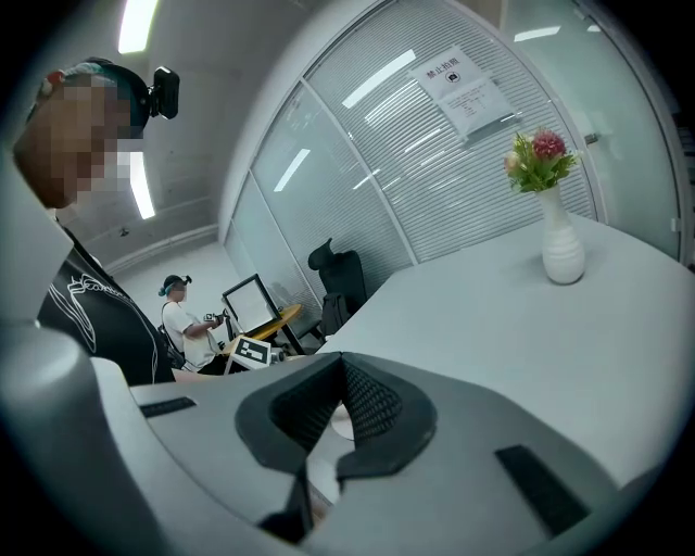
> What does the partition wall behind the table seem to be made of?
Glass panels with metal frames
> Where along the depth axis is the point at (x=462, y=236), counting from the camera? No need to be exact.
roughly 76 cm
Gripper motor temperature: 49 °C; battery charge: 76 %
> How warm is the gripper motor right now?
The gripper motor is at 49 °C.
> in the picture how much farther away the point at (x=282, y=289) is than the point at (x=429, y=230)
No need to be exact.
roughly 128 cm
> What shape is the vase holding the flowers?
It has a rounded, ridged body that tapers in toward the base.
> Estimate the camera's range to the spot at (x=340, y=427). No need to be exact.
roughly 28 cm
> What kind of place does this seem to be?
It looks like an indoor office with glass partitions and bright ceiling lights.
